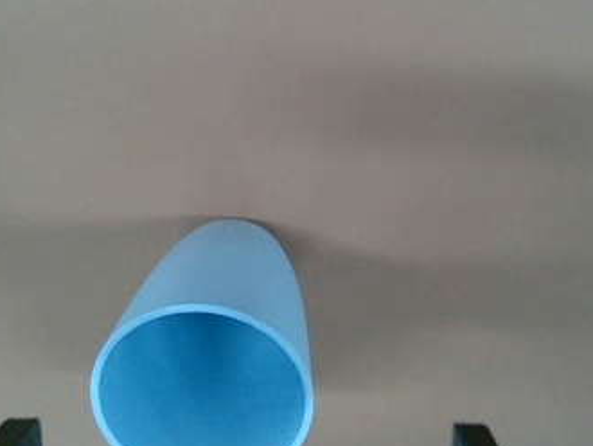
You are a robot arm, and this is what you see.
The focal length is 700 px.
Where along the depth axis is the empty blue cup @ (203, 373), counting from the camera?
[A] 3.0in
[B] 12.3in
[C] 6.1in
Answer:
B
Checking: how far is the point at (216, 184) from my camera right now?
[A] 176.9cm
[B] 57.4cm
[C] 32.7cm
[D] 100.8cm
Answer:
C
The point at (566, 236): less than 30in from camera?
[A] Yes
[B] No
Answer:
A
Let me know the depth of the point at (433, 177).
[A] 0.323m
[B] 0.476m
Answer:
A
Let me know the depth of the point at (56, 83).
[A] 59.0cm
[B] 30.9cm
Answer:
B
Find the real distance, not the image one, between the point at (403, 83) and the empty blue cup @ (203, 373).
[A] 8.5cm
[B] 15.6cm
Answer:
B
